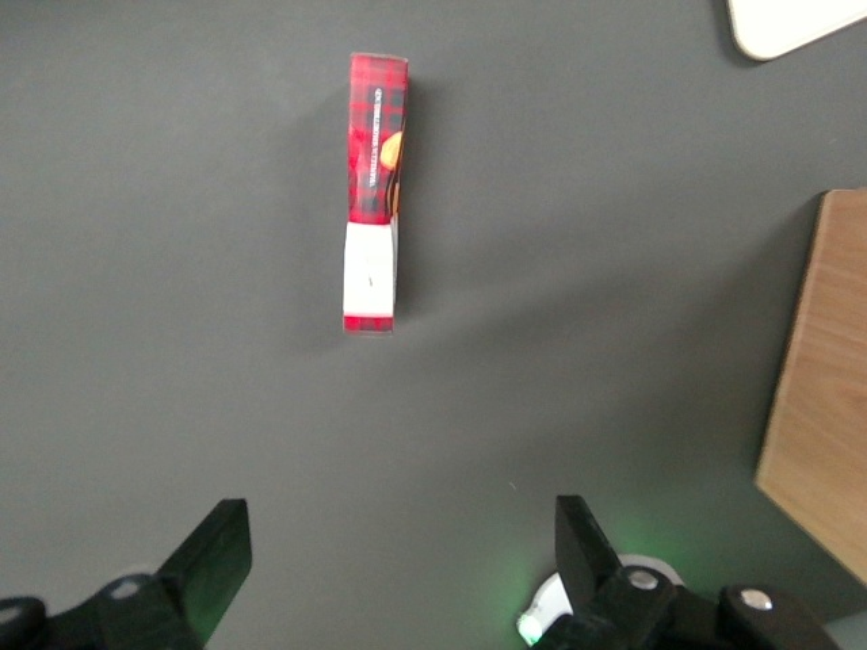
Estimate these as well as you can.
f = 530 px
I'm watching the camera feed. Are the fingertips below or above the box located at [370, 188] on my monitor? below
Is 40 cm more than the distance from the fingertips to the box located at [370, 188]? yes
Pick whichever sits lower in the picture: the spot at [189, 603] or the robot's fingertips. the spot at [189, 603]
